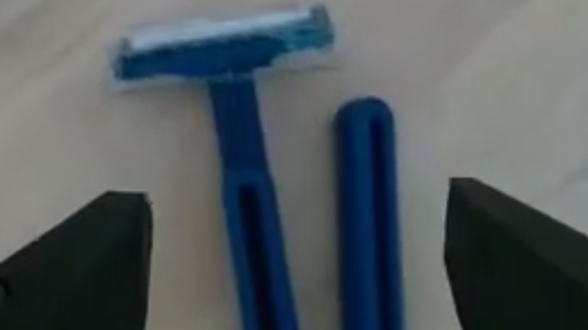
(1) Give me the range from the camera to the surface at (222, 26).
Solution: Looks like 14.7 centimeters.
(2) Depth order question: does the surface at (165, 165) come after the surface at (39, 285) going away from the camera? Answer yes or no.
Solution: Yes
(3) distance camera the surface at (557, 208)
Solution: Roughly 15.7 centimeters from the viewpoint.
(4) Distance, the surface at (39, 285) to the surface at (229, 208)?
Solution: Around 7.3 centimeters, point to point.
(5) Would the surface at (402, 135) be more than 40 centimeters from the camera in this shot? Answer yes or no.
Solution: No
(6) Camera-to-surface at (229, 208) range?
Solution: The camera is 14.4 centimeters from the surface at (229, 208).
